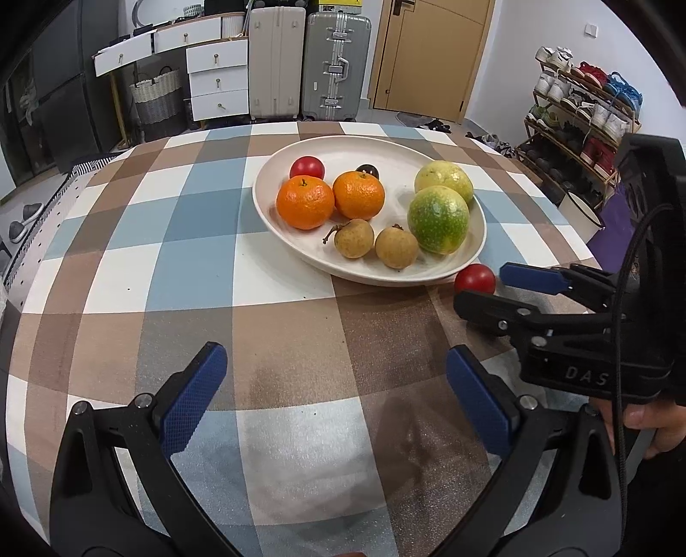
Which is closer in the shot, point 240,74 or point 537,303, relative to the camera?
point 537,303

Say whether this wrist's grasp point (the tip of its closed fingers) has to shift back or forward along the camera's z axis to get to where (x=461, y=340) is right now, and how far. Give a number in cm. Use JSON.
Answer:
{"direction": "forward", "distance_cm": 2.6}

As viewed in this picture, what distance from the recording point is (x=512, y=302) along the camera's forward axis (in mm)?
120

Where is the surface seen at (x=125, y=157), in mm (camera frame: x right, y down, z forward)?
(-317, -169, 277)

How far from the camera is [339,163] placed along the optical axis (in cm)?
26.4

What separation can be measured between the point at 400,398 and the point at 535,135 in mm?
1966

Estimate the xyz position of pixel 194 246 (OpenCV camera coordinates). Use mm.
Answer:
(-110, -18, 184)

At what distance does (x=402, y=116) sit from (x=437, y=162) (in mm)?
2117

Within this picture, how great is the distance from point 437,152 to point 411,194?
153 mm

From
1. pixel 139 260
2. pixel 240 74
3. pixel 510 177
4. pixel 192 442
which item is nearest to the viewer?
pixel 192 442

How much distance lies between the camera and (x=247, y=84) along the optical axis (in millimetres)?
1185

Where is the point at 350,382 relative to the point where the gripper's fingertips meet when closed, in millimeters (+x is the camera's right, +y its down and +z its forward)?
(8, 27, 4)

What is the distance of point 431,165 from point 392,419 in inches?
7.88

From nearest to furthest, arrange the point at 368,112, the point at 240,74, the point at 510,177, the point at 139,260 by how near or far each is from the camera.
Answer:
the point at 139,260, the point at 510,177, the point at 240,74, the point at 368,112

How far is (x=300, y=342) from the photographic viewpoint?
14.7 centimetres

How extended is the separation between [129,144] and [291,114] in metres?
1.17

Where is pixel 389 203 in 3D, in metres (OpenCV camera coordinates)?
(0.049, -0.061, 0.234)

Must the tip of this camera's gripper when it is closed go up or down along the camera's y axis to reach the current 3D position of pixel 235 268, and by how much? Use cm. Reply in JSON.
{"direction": "up", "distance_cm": 3.6}

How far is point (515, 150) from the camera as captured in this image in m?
1.35

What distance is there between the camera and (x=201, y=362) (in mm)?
86

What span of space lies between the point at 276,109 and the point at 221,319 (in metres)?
1.59

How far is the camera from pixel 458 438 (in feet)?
0.38

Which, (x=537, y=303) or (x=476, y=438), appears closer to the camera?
(x=476, y=438)

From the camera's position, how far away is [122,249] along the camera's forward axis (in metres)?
0.17

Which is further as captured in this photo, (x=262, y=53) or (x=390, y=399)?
(x=262, y=53)

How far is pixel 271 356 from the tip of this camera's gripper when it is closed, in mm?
40

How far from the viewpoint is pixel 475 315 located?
139mm
